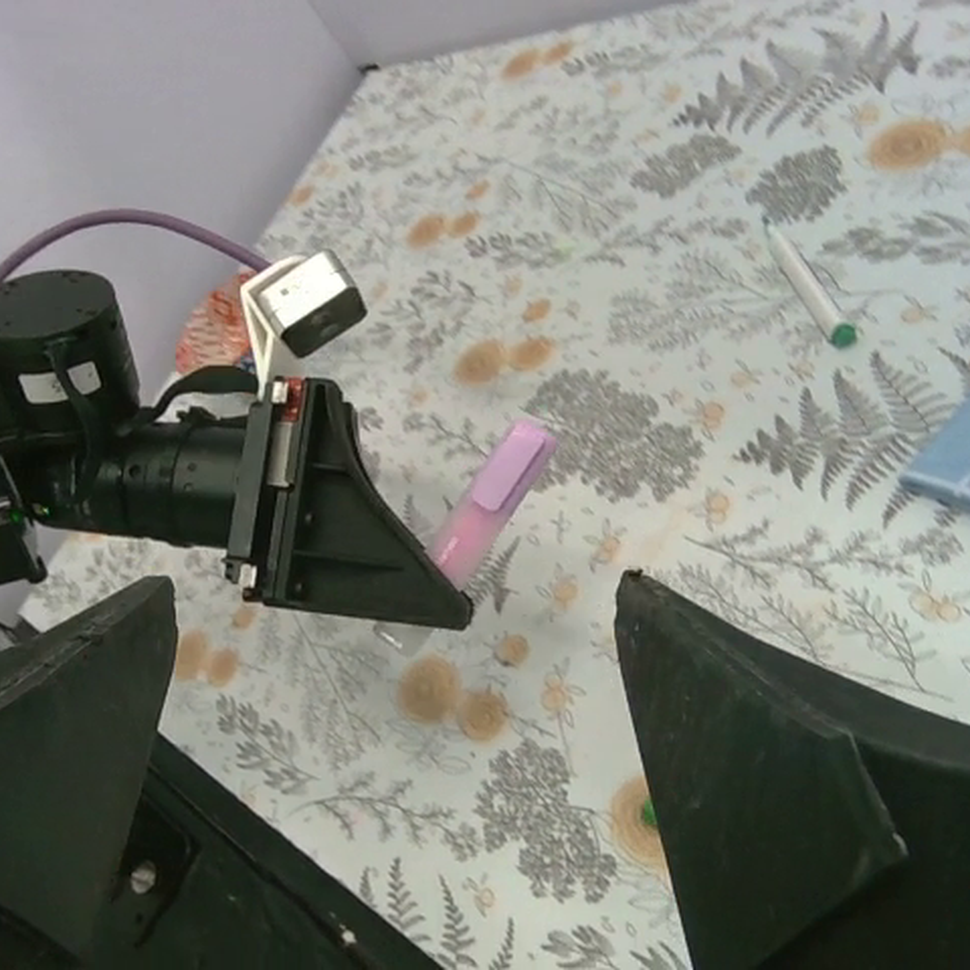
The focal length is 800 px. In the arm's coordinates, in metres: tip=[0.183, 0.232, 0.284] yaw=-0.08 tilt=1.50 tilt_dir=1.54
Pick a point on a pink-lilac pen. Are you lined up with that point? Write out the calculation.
Pink-lilac pen: pixel (508, 475)
Where the gripper would land, going straight down: (748, 849)
Gap right in the picture ≈ -0.041 m
Gap up in the picture ≈ 0.137 m
Picture right, in the arm's axes = (cos(yaw), sin(yaw)) = (cos(-0.08), sin(-0.08)) = (0.997, -0.080)
Picture up, in the arm's axes = (-sin(yaw), cos(yaw)) = (0.080, 0.997)
Move = gap right × picture right + gap up × picture up = -0.041 × (0.997, -0.080) + 0.137 × (0.080, 0.997) = (-0.030, 0.140) m
New position = tip + move = (0.183, 0.232) + (-0.030, 0.140) = (0.153, 0.372) m
Length of the move = √((-0.030)² + 0.140²) = 0.143 m
Lined up (within 0.02 m)? 0.143 ≥ 0.02, so no
